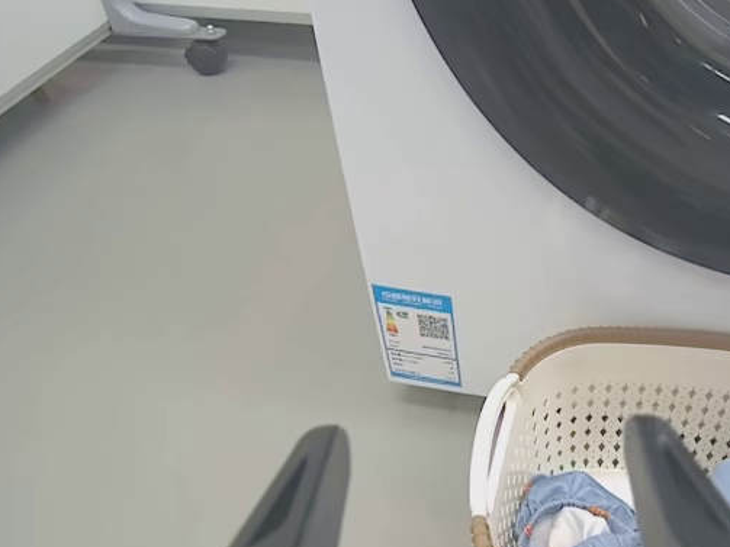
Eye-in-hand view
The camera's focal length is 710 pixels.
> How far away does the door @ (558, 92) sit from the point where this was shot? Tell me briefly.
The distance from the camera to the door @ (558, 92) is 14.6 in.
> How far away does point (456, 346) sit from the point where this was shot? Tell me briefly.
The distance from the camera to point (456, 346) is 22.3 in.
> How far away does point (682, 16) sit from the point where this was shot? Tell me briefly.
The distance from the camera to point (682, 16) is 14.4 in.
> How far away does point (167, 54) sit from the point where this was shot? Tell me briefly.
The distance from the camera to point (167, 54) is 48.5 in.
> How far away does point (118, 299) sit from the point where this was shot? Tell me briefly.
The distance from the camera to point (118, 299) is 30.9 in.
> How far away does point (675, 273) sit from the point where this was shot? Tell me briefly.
The distance from the camera to point (675, 273) is 17.5 in.
